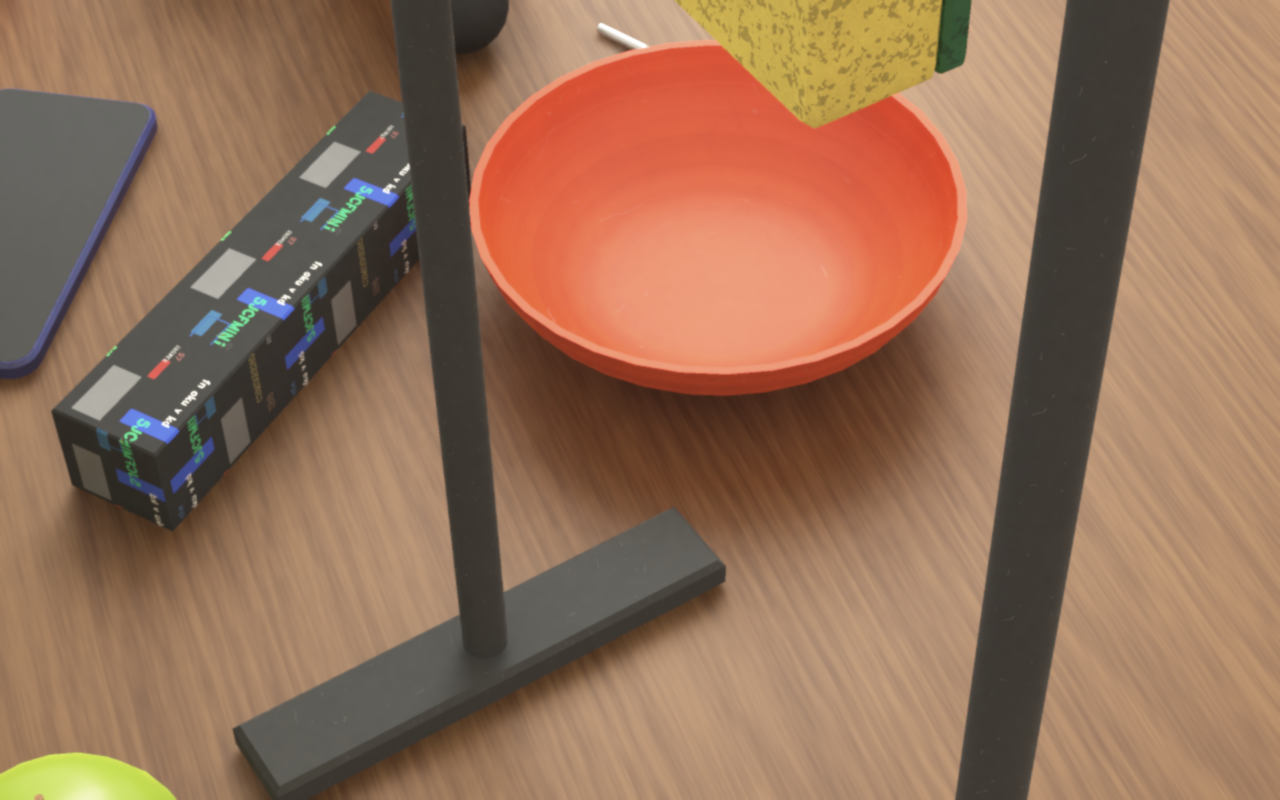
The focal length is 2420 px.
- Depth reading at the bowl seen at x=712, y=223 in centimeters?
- 89.2cm.
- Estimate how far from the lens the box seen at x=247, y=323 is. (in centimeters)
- 81.1cm.
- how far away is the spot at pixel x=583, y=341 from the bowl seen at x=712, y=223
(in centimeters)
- 11.6cm.
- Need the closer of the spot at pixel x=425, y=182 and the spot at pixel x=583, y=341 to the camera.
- The spot at pixel x=425, y=182.
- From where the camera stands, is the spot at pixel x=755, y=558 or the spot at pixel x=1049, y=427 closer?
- The spot at pixel x=1049, y=427.
